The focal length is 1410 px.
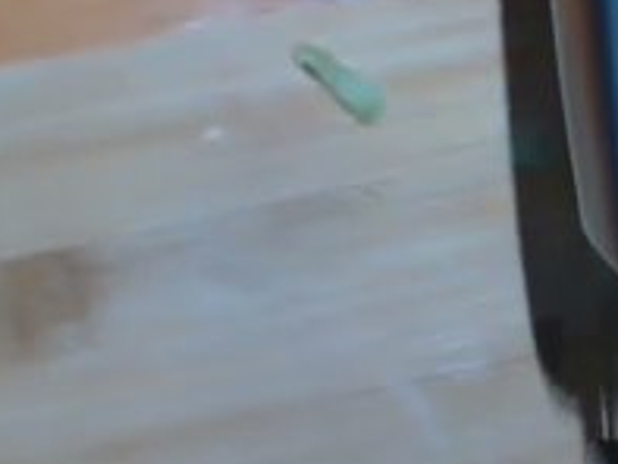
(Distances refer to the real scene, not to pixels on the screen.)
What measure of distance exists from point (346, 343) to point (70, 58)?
0.07 meters

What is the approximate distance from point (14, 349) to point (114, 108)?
0.157 ft

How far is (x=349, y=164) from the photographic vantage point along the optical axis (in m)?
0.27

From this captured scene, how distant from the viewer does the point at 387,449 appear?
261 mm

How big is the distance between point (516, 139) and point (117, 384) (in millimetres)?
87

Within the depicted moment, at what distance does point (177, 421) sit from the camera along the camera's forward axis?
262mm

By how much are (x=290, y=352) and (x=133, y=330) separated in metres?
0.03

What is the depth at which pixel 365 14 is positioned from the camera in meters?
0.27

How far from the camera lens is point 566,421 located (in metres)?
0.26

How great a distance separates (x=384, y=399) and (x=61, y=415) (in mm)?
58

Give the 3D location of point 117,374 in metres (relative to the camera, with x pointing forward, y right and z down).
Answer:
(0.263, -0.035, 0.026)

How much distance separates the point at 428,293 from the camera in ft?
0.87

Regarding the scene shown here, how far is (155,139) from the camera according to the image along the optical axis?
268 millimetres

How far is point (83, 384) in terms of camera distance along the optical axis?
0.26m

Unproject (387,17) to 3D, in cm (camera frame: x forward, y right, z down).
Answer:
(27.0, 1.5, -4.1)

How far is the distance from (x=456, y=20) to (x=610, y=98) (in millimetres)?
97

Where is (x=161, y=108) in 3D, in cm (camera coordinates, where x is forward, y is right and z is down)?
(26.9, -2.8, -2.3)

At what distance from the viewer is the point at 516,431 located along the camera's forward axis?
26.1 centimetres
